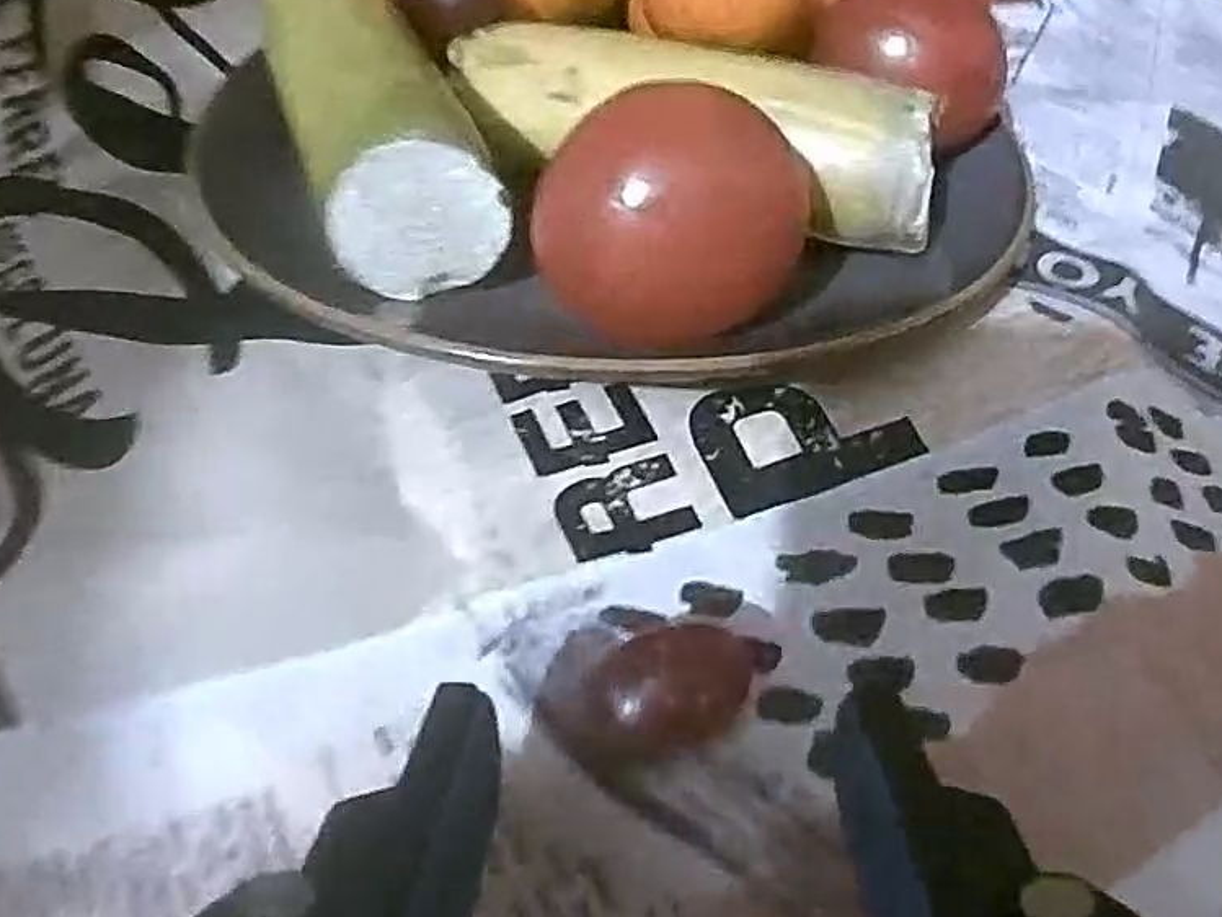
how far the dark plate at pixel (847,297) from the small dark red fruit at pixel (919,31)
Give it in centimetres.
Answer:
7.2 cm
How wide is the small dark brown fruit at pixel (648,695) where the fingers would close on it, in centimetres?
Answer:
Just about 1.9 cm.
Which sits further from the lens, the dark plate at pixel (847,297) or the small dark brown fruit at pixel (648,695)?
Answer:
That's the dark plate.
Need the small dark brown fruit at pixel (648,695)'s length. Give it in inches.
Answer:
Best guess, 1.3 in.
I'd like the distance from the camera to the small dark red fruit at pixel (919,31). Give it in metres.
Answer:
Somewhere near 0.208 m.
